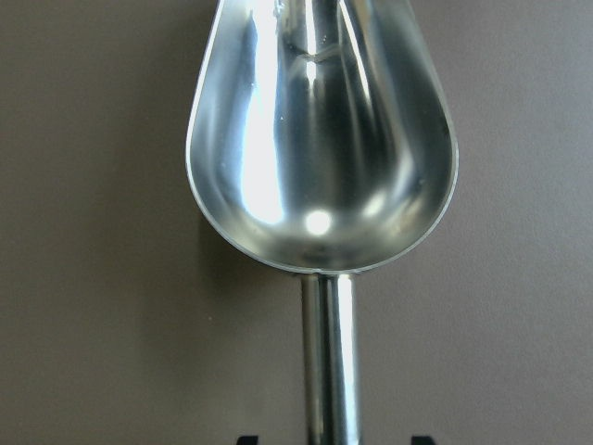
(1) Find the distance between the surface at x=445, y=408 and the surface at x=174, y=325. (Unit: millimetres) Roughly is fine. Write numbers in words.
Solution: one hundred twenty-two millimetres
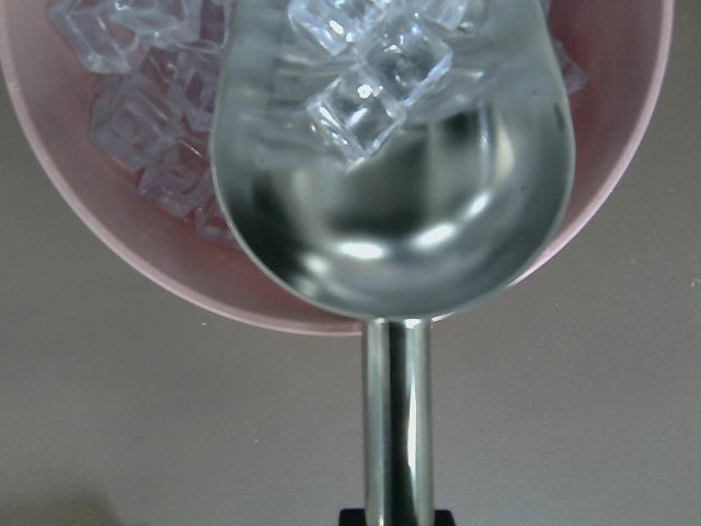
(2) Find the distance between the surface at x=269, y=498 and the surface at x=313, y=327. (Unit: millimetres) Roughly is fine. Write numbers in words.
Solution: one hundred thirty-four millimetres
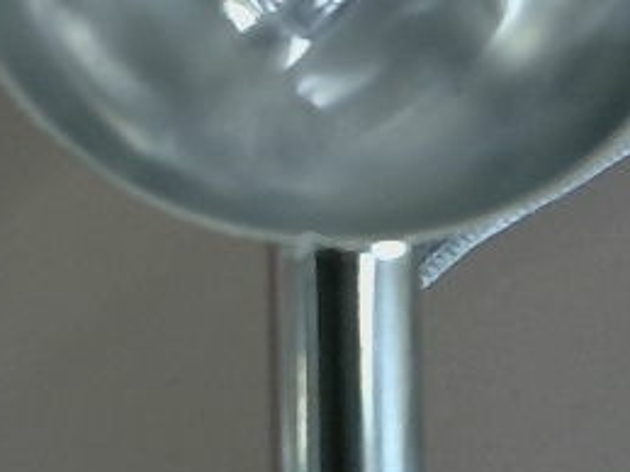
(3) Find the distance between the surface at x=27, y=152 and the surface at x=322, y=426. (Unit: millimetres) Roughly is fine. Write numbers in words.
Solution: two hundred sixteen millimetres
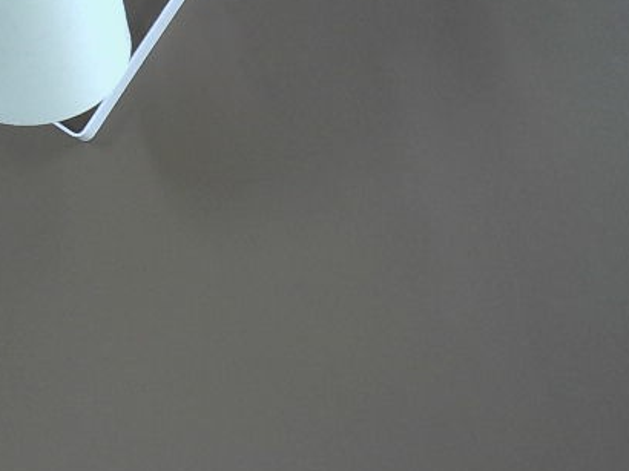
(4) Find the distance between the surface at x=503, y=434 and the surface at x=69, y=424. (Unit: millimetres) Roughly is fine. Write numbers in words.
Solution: two hundred ten millimetres
